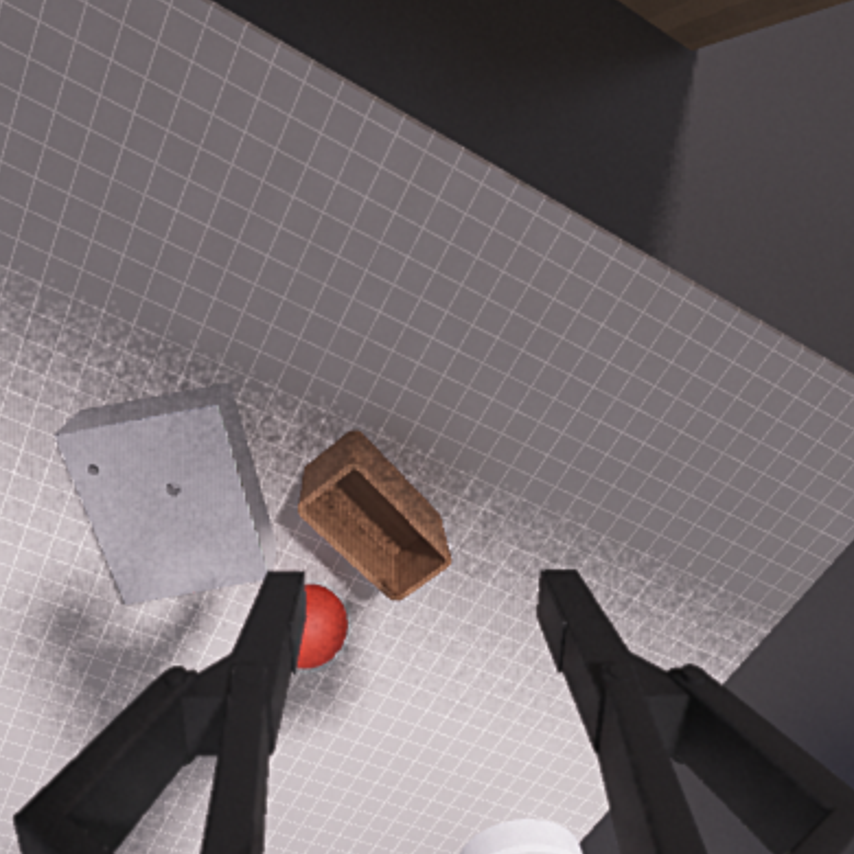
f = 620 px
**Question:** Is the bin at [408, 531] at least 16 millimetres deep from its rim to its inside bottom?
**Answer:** Yes

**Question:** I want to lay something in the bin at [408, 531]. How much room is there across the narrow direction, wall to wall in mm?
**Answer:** 32 millimetres

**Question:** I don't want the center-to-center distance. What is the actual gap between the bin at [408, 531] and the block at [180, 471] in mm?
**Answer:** 23 millimetres

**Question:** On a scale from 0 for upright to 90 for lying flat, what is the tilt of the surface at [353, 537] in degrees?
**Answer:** 1 degree

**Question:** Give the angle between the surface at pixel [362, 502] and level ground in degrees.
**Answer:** 0 degrees

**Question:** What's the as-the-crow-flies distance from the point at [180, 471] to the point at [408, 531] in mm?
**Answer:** 121 millimetres

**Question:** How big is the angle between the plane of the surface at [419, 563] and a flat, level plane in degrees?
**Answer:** 90 degrees

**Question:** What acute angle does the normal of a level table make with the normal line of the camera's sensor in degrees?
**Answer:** 24 degrees

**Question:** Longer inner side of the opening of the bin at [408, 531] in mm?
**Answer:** 68 millimetres

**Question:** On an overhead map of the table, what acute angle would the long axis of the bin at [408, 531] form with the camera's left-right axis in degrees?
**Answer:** 51 degrees

